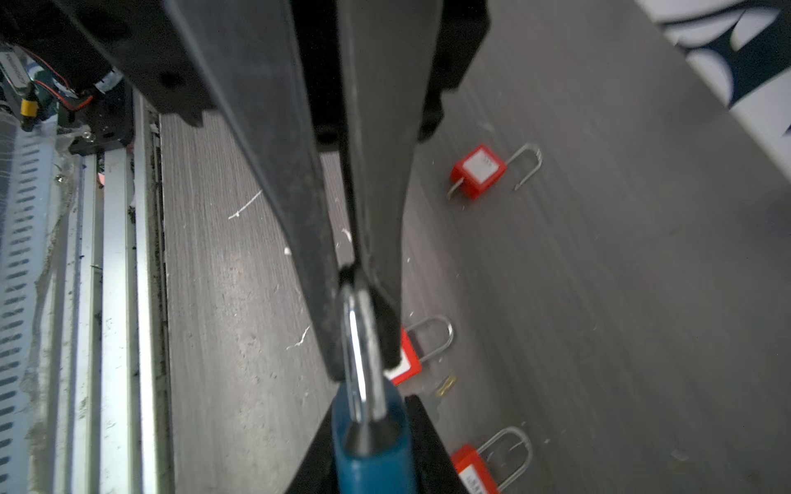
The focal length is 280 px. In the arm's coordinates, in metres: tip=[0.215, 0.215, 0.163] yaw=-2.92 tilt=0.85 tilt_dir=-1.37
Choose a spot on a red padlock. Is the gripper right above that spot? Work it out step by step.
Red padlock: pixel (479, 170)
Spot straight below the gripper: (371, 384)
Error right in the image ≈ 0.114 m
Error up in the image ≈ 0.192 m
Image right, in the arm's axes = (cos(yaw), sin(yaw)) = (cos(-2.92), sin(-2.92)) = (-0.976, -0.220)
Image up, in the arm's axes = (-sin(yaw), cos(yaw)) = (0.220, -0.976)
Move = error right × image right + error up × image up = 0.114 × (-0.976, -0.220) + 0.192 × (0.220, -0.976) = (-0.069, -0.212) m
Target = tip + move = (0.215, 0.215) + (-0.069, -0.212) = (0.146, 0.003) m
Length of the move = √((-0.069)² + (-0.212)²) = 0.223 m
Lined up (within 0.02 m)? 0.223 ≥ 0.02, so no
